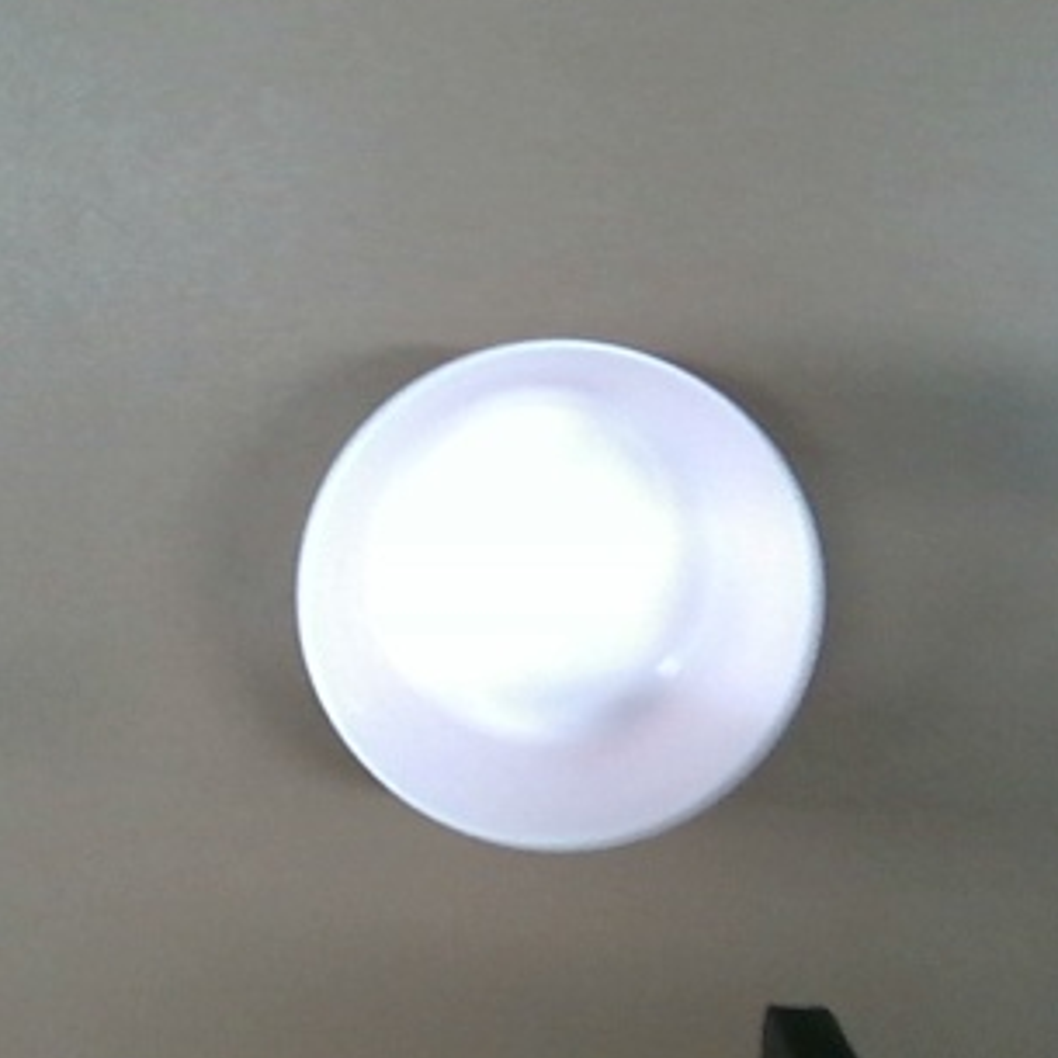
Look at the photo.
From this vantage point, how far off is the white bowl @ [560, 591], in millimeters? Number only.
350
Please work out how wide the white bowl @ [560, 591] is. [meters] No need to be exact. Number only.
0.12
